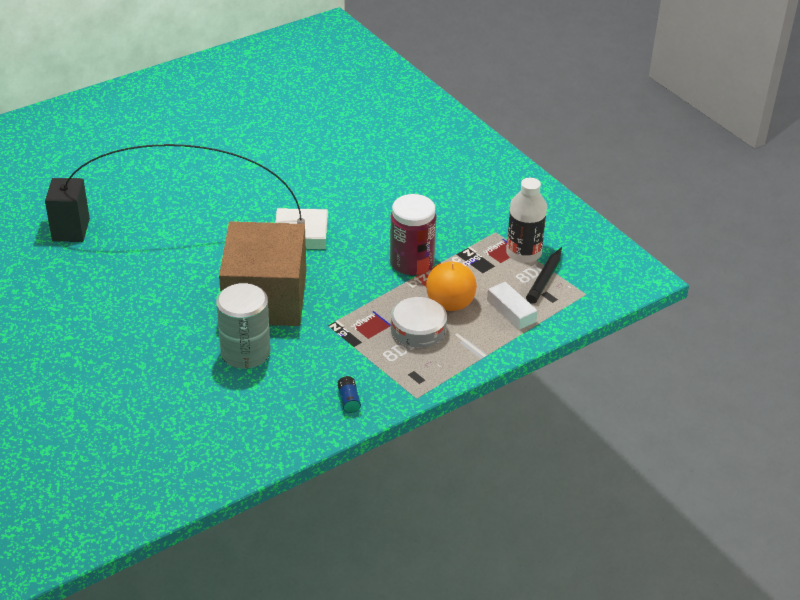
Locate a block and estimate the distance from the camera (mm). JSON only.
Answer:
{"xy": [512, 305], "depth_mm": 2169}

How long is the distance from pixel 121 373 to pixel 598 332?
72.5 centimetres

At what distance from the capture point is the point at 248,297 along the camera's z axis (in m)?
2.043

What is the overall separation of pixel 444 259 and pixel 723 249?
1.495 metres

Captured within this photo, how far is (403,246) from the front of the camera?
221.4cm

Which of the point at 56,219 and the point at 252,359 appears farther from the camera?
the point at 56,219

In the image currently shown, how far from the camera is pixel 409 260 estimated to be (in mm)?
2230

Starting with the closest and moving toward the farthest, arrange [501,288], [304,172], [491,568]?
[501,288]
[304,172]
[491,568]

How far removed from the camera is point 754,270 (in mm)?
3523

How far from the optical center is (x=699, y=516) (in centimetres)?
292.0

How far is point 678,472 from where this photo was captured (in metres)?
3.011

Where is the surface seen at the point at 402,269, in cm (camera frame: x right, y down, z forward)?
(0.4, -4.8, 224.6)

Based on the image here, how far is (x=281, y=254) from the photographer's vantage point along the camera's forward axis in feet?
7.013

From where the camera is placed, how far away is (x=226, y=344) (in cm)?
206.2

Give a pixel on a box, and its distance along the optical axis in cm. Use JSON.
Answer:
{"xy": [268, 265], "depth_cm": 211.8}

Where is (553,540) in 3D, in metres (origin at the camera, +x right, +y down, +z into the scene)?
(0.311, 0.487, 2.865)

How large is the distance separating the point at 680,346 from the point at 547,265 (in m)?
1.146

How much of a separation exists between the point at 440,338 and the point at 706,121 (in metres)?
2.127

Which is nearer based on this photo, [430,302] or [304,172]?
[430,302]
